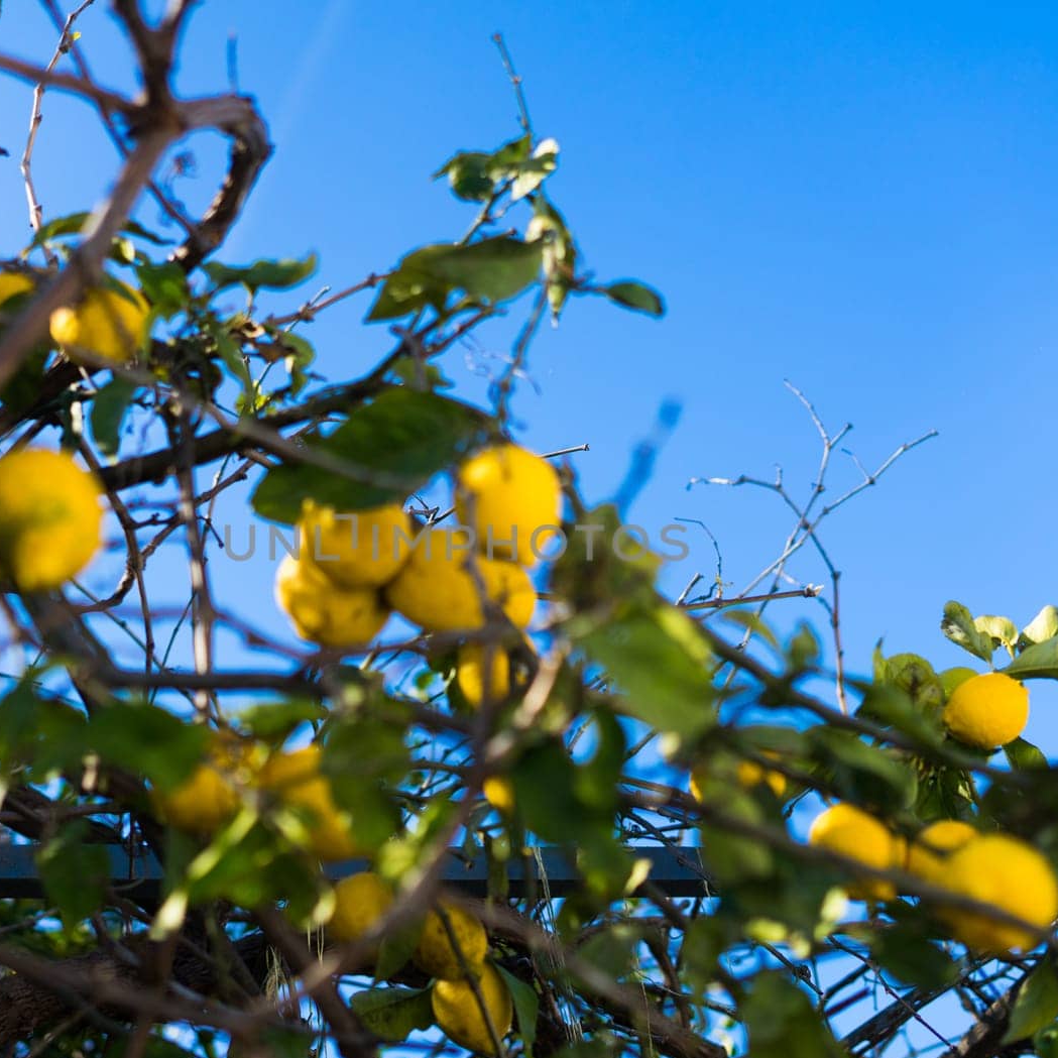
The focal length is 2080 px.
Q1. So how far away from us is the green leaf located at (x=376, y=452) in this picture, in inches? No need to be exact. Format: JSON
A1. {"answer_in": 40}

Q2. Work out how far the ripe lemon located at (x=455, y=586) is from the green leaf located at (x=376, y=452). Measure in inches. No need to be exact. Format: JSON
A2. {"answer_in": 3}

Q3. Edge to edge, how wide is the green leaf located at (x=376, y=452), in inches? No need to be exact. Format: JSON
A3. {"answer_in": 2}

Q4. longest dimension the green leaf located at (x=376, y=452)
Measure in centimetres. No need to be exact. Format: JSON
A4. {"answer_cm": 12}

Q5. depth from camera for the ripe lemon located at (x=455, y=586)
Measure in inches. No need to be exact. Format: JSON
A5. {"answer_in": 41}

